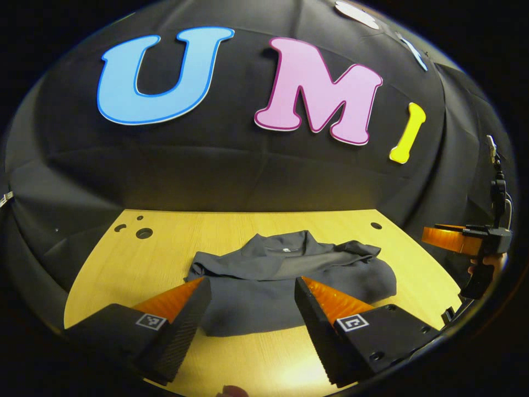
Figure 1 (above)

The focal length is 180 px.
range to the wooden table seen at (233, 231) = 19.8 inches
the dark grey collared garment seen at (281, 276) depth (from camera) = 14.2 inches
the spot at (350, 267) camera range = 15.4 inches
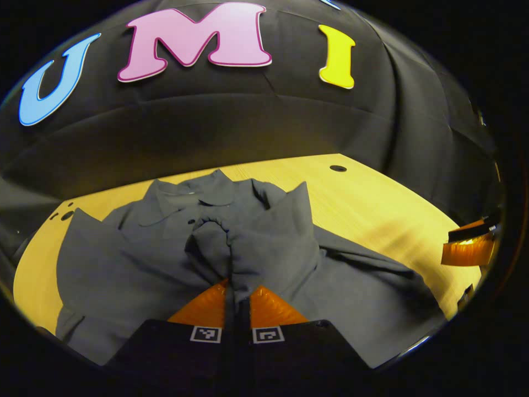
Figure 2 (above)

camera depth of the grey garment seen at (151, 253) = 7.7 inches
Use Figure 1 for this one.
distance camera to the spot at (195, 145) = 15.1 inches
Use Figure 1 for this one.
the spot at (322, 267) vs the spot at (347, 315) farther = The spot at (322, 267)
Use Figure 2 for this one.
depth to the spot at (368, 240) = 10.3 inches
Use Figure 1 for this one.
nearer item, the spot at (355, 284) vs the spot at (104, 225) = The spot at (355, 284)
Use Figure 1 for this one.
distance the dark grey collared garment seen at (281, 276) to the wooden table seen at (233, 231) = 8.3 inches
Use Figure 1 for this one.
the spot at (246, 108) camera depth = 13.9 inches
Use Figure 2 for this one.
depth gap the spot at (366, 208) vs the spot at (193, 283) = 6.9 inches
